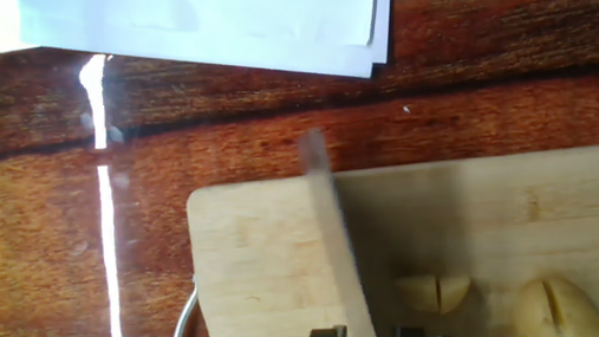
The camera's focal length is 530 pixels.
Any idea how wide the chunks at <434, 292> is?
about 2.2 centimetres
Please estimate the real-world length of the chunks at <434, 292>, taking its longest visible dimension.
about 3.8 centimetres
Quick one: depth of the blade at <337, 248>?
about 31.5 centimetres
